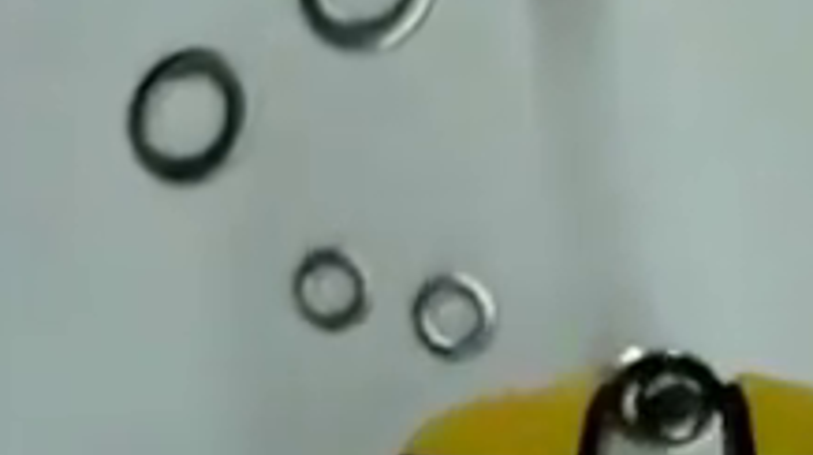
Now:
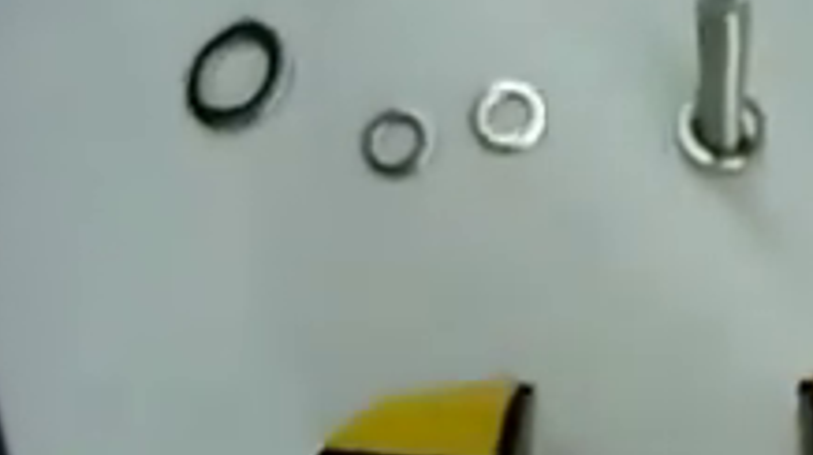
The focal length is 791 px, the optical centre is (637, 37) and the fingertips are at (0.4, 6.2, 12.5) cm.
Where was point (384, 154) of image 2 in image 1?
[316, 301]
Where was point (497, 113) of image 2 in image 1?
[445, 307]
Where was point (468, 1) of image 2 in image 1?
[461, 150]
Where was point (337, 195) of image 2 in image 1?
[254, 321]
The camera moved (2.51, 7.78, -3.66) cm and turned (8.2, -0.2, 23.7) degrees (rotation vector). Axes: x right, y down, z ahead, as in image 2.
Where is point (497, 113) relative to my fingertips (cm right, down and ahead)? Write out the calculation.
Same point in image 1: (445, 307)
Lens distortion: large, but it has little effect on this depth
Corrected for the turn = (445, 307) rotated by (-8.2, 0.2, -23.7) degrees = (592, 497)
Disparity in y = 497 - 113 = 384 px
Pixels from centre = 497 - 37 = 460 px
Depth = (focal length * move down - pixels from centre * move ahead) / disparity = (791 * 7.78 - 460 * (-3.66)) / 384 = (6153.98 - (-1683.6)) / 384 = 7837.58 / 384 = 20.4 cm
Right of the camera = (x - centre x) * depth / focal length = (497 - 637) * 20.4 / 791 = -3.6 cm
Down from the camera = (y - centre y) * depth / focal length = (113 - 37) * 20.4 / 791 = 2.0 cm
Offset = (right, down, depth) - fingertips = (-3.6, 2.0, 20.4) - (0.4, 6.2, 12.5) = (-4.0, -4.2, 7.9) cm
Between the fingers? no
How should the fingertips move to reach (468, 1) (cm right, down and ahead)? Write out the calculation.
Same point in image 1: (461, 150)
Lens distortion: small
Corrected for the turn = (461, 150) rotated by (-8.2, 0.2, -23.7) degrees = (543, 329)
Disparity in y = 329 - 1 = 328 px
Pixels from centre = 329 - 37 = 292 px
Depth = (focal length * move down - pixels from centre * move ahead) / disparity = (791 * 7.78 - 292 * (-3.66)) / 328 = (6153.98 - (-1068.72)) / 328 = 7222.7 / 328 = 22.0 cm
Right of the camera = (x - centre x) * depth / focal length = (468 - 637) * 22.0 / 791 = -4.7 cm
Down from the camera = (y - centre y) * depth / focal length = (1 - 37) * 22.0 / 791 = -1.0 cm
Offset = (right, down, depth) - fingertips = (-4.7, -1.0, 22.0) - (0.4, 6.2, 12.5) = (-5.1, -7.2, 9.5) cm
Between the fingers? no
